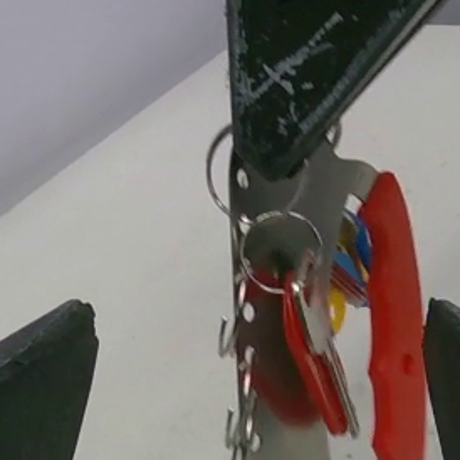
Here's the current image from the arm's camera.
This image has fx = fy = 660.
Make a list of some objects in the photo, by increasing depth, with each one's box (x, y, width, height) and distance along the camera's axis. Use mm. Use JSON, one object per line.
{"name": "red curved handle", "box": [284, 275, 65, 160], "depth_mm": 150}
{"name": "blue key", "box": [351, 213, 22, 59], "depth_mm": 158}
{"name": "blue key", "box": [331, 250, 37, 57], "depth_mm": 159}

